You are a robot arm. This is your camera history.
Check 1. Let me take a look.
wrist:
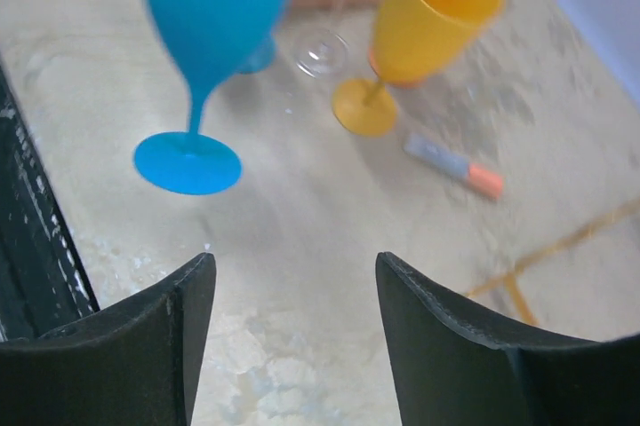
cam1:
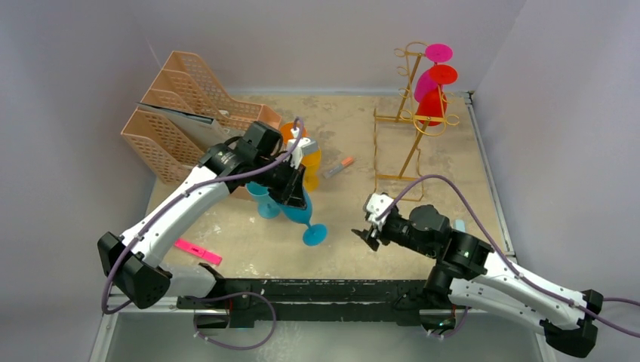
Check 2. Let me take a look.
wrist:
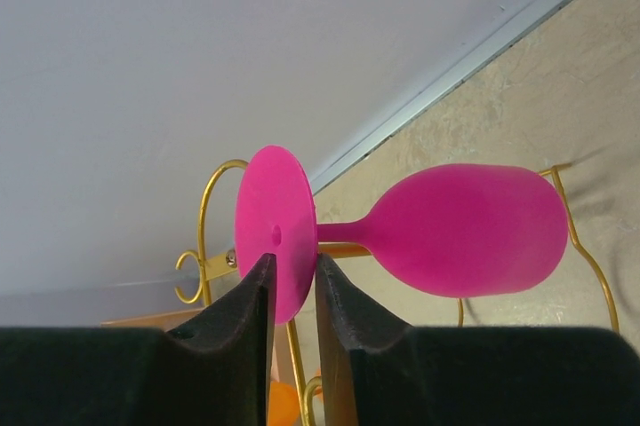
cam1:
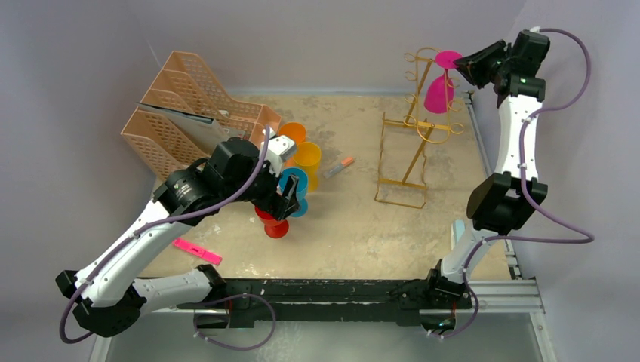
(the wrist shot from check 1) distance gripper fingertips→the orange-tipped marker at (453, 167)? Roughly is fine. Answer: I'd put it at 316 mm.
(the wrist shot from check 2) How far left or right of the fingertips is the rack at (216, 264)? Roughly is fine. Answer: 45 mm left, roughly.
